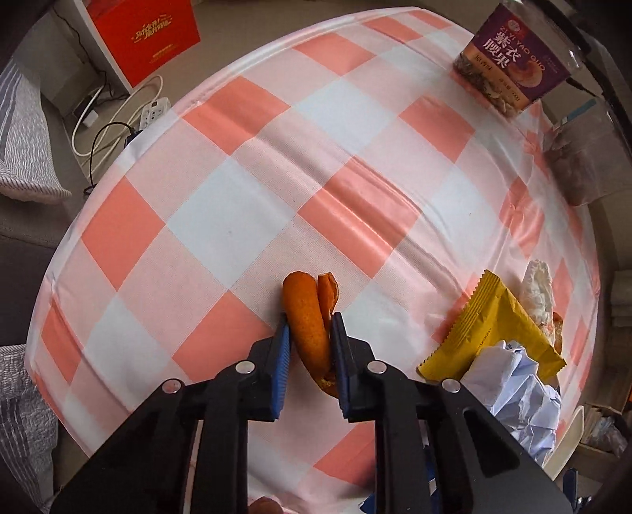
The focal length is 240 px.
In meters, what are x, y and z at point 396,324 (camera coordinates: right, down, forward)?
(0.050, 0.037, 0.133)

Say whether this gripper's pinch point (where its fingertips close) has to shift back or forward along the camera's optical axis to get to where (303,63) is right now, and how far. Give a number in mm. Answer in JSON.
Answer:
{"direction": "forward", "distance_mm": 20}

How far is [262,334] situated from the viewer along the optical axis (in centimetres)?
12.6

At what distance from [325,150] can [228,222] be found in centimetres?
7.4

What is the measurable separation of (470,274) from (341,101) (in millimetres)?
152

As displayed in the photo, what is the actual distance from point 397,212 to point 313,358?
9.7 centimetres

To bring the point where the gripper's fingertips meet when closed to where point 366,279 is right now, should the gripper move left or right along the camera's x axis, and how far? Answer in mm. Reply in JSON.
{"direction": "right", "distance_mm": 31}

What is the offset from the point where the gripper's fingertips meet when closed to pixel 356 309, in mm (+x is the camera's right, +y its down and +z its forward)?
(25, -8, 1)

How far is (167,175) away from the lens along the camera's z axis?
0.426 feet

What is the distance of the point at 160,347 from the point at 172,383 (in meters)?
0.068

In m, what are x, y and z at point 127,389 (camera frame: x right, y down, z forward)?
(-0.123, 0.085, 0.111)

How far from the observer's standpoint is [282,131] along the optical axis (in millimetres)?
140

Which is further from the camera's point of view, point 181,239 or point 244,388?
point 181,239

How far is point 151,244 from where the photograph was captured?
12.5 centimetres

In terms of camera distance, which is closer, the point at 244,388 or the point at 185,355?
the point at 244,388

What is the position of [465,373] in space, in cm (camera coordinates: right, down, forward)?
(9.1, 6.6, 11.2)

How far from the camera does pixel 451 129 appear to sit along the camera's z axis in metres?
0.155

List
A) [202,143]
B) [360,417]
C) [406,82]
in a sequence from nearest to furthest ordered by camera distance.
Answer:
[360,417]
[202,143]
[406,82]

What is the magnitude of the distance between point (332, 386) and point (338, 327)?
0.028m

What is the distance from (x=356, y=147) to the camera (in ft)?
0.471

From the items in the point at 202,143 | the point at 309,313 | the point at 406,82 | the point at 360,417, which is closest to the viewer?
the point at 360,417

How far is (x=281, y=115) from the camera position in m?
0.142

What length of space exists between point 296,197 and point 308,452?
0.156m

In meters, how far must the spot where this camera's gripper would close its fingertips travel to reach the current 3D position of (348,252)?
0.045

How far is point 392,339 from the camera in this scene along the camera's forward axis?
13.2cm

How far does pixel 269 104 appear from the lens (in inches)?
5.59

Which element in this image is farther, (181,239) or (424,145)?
(424,145)
